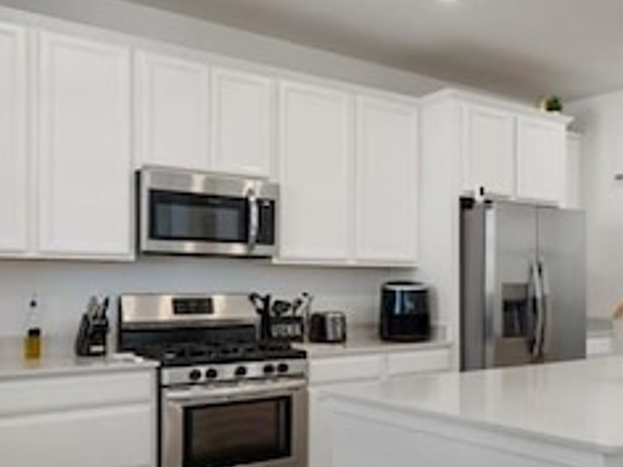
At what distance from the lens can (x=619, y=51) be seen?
4619 millimetres

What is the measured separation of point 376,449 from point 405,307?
2.23 m

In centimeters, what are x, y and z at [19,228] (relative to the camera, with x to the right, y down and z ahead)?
(-127, 0, 349)

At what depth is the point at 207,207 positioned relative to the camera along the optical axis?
154 inches

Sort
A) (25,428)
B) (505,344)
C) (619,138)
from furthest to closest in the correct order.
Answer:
(619,138)
(505,344)
(25,428)

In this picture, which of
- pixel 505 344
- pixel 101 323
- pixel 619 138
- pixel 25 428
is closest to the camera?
pixel 25 428

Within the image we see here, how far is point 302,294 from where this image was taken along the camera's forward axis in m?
4.58

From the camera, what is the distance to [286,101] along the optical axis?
167 inches

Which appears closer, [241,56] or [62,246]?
[62,246]

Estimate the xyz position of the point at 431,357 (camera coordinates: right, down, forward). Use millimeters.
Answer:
(752, 765, 4302)

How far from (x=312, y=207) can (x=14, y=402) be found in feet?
6.22

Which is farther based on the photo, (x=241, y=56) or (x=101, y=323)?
(x=241, y=56)

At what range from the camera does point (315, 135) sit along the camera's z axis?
14.2ft

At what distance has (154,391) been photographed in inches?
134

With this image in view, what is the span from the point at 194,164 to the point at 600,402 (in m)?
2.50

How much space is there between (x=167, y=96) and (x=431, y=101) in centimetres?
173

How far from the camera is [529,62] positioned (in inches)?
195

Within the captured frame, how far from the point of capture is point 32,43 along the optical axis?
11.8 feet

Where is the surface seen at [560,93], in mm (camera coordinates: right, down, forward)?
(2045, -1124, 5727)

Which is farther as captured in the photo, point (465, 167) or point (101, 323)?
point (465, 167)

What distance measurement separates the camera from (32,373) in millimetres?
3163

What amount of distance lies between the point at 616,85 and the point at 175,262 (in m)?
3.59

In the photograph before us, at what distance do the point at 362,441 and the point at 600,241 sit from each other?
12.9 feet
